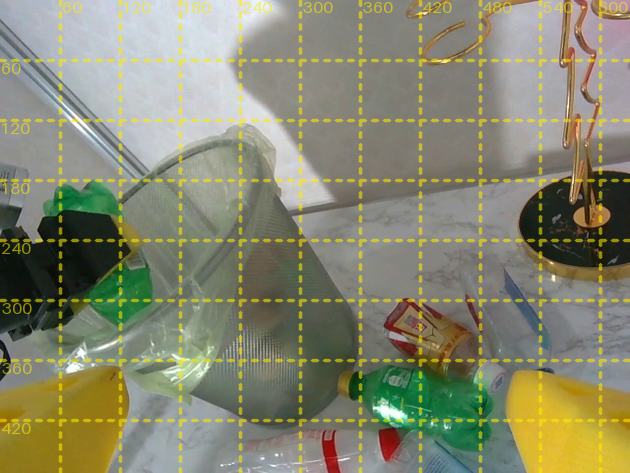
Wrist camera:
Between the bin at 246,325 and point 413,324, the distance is 7 inches.
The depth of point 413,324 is 17 inches.
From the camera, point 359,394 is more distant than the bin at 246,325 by 3 inches.
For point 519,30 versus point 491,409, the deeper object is point 519,30.
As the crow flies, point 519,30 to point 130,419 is 31 inches.
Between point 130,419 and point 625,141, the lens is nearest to point 625,141.
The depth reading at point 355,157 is 26 inches.
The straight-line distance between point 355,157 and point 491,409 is 17 inches.
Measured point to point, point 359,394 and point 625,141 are 19 inches apart.
